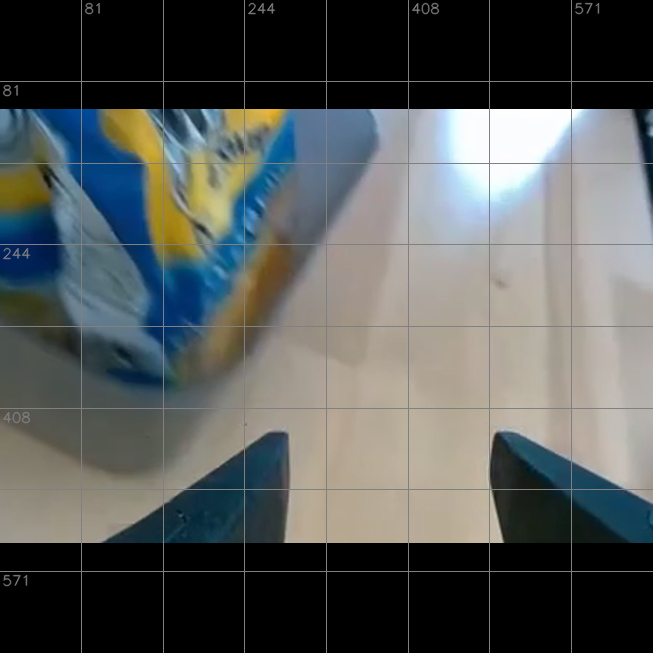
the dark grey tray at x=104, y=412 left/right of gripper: Left.
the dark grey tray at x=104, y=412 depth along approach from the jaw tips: 79 mm.
